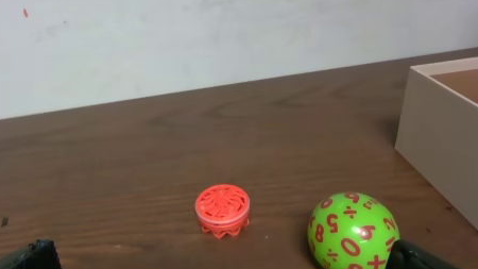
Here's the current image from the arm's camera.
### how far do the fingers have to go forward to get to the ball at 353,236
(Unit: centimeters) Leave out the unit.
11.0

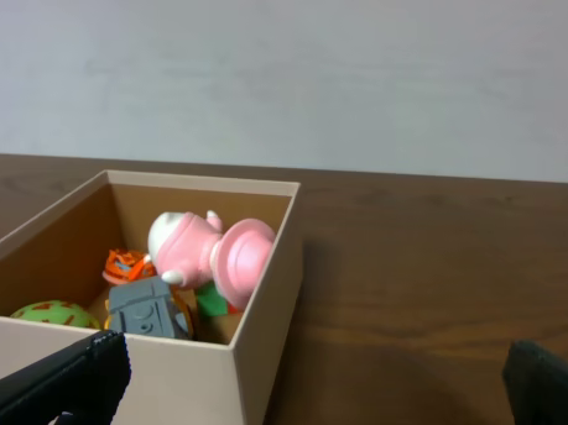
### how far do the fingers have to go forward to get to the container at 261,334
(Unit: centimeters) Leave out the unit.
11.6

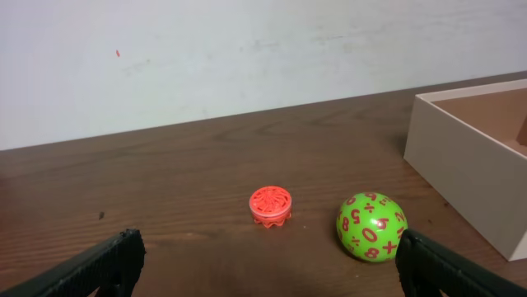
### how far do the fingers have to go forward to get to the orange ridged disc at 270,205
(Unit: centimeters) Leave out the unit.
18.4

